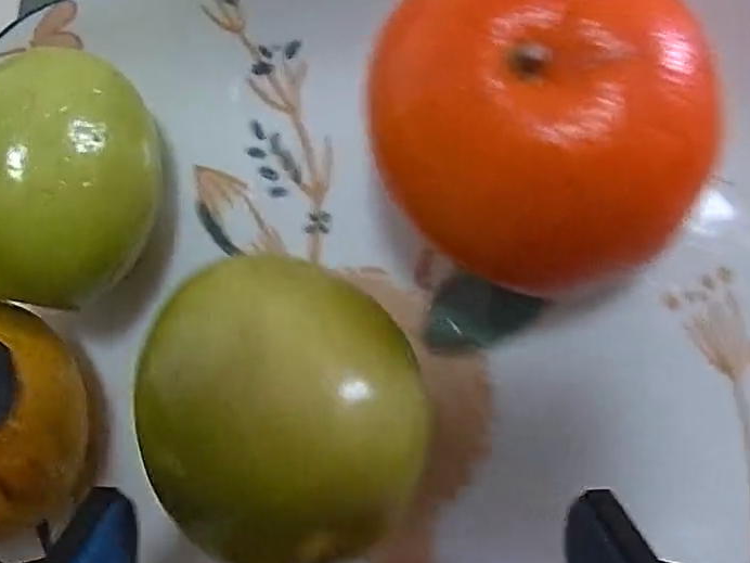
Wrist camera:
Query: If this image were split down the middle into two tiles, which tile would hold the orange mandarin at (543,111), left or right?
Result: right
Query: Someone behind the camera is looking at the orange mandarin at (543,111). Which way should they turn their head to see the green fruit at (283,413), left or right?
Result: left
